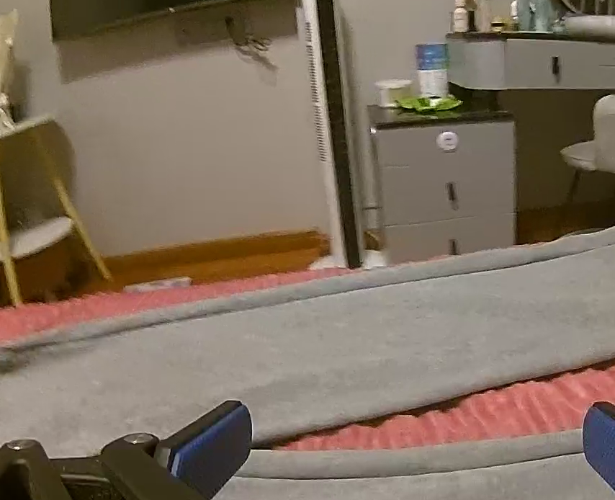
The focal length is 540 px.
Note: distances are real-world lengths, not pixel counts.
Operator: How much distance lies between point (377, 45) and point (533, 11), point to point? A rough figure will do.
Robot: Point (377, 45) and point (533, 11) are 0.5 metres apart.
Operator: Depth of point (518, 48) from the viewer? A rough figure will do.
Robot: From where the picture was taken, point (518, 48) is about 1.4 metres away.
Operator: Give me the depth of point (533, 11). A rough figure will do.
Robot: The distance from the camera to point (533, 11) is 1.5 metres.
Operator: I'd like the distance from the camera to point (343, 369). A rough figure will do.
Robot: The distance between the lens and point (343, 369) is 0.5 metres.
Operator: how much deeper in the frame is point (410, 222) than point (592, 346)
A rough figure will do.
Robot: Point (410, 222) is more remote from the camera than point (592, 346) by 1.1 metres.
